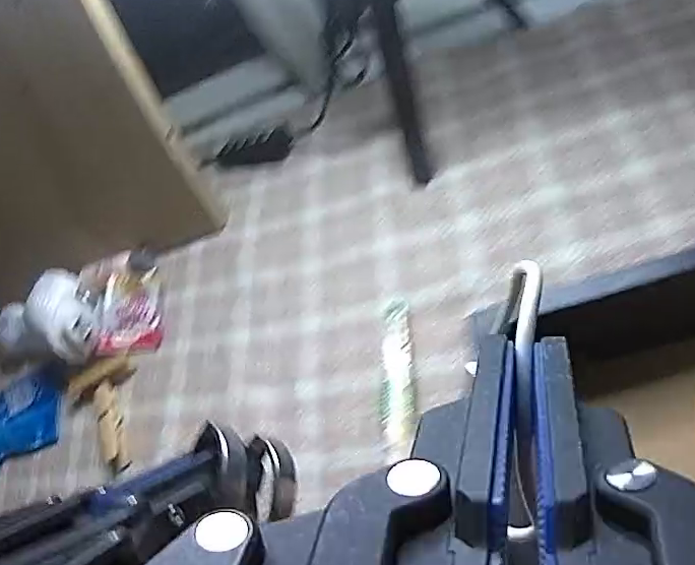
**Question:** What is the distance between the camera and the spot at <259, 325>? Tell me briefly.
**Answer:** The z-distance from the camera to the spot at <259, 325> is 360 millimetres.

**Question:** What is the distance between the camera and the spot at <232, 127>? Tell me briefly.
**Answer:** The z-distance from the camera to the spot at <232, 127> is 494 millimetres.

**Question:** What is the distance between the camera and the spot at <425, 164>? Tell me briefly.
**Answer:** The z-distance from the camera to the spot at <425, 164> is 353 millimetres.

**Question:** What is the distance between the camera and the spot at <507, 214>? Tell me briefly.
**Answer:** The z-distance from the camera to the spot at <507, 214> is 316 millimetres.

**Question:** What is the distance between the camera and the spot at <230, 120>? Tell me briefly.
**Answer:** The z-distance from the camera to the spot at <230, 120> is 500 millimetres.

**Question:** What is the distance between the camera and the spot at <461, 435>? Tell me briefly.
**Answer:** The z-distance from the camera to the spot at <461, 435> is 93 millimetres.

